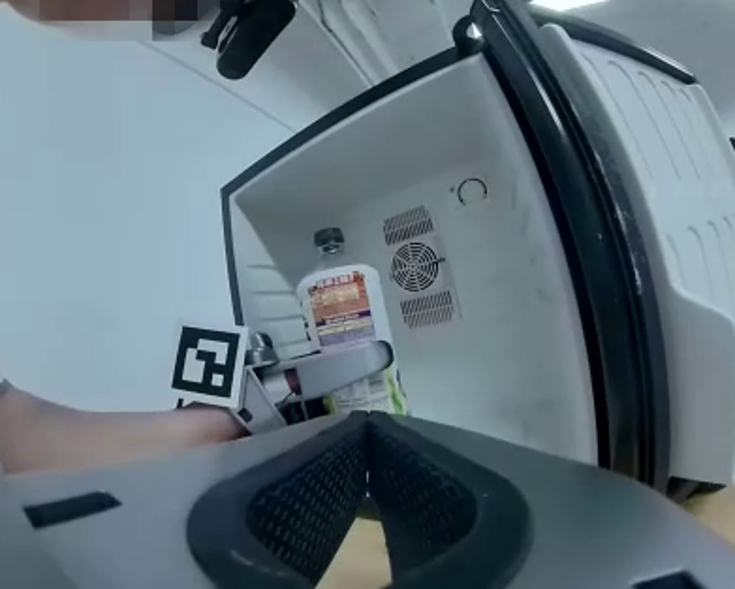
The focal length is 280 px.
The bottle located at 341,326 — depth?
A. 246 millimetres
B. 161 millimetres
A. 246 millimetres
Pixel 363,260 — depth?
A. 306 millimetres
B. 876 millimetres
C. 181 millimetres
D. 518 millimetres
D. 518 millimetres
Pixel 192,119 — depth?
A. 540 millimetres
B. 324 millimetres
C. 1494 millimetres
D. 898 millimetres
D. 898 millimetres
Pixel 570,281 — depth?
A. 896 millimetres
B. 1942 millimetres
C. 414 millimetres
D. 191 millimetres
D. 191 millimetres
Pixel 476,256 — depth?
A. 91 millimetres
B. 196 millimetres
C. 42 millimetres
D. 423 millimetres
D. 423 millimetres
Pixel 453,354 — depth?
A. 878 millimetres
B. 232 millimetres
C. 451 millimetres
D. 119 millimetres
C. 451 millimetres
